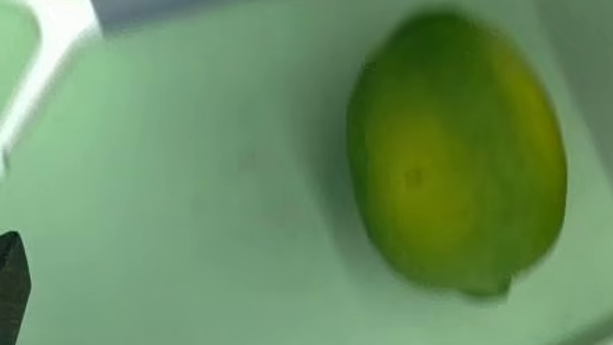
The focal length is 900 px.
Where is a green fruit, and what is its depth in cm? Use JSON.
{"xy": [458, 150], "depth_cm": 24.4}
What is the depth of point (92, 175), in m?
0.289
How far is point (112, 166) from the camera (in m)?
0.291
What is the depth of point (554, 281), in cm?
31.7
